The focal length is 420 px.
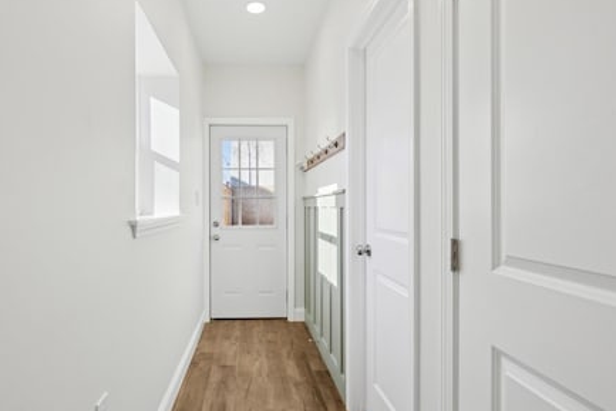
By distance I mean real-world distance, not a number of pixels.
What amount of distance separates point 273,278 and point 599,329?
3.73 metres

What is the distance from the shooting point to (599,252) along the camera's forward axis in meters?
0.76

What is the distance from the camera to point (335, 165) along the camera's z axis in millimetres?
2768

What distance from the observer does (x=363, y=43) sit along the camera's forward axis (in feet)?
7.42

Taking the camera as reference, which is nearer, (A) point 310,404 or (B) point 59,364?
(B) point 59,364

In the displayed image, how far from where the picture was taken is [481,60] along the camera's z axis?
1068 mm

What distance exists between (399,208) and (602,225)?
1.05m

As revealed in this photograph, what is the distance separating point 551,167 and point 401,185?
909mm

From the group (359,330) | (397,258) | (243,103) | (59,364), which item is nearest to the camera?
(59,364)

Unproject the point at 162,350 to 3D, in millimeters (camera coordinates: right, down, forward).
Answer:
(-770, 766, 2163)

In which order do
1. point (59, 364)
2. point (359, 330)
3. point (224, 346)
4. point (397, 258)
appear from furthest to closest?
1. point (224, 346)
2. point (359, 330)
3. point (397, 258)
4. point (59, 364)

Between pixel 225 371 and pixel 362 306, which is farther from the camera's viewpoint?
pixel 225 371

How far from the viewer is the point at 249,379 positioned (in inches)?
109

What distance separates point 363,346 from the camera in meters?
2.30

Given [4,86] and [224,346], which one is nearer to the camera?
[4,86]

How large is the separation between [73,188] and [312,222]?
2631 millimetres

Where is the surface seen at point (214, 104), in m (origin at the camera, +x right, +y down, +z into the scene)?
(-0.97, -1.03, 4.22)

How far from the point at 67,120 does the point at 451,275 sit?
3.64ft

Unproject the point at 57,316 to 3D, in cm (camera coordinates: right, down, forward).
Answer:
(-62, 27, 98)

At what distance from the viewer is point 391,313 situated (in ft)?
6.22

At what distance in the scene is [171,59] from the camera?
2471mm

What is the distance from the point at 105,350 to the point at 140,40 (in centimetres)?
154

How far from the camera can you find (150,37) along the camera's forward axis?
6.70 feet
